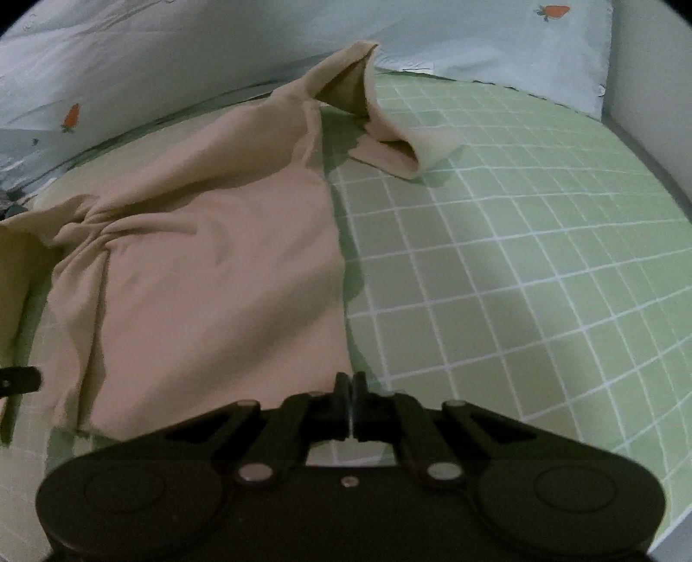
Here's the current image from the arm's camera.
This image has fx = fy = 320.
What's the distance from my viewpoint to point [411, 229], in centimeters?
25.3 centimeters
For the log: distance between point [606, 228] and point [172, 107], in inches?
25.2 inches
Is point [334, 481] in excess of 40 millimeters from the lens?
yep
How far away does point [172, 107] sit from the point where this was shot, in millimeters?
408 millimeters
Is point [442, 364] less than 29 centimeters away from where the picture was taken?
yep
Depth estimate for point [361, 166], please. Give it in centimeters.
30.1 centimeters
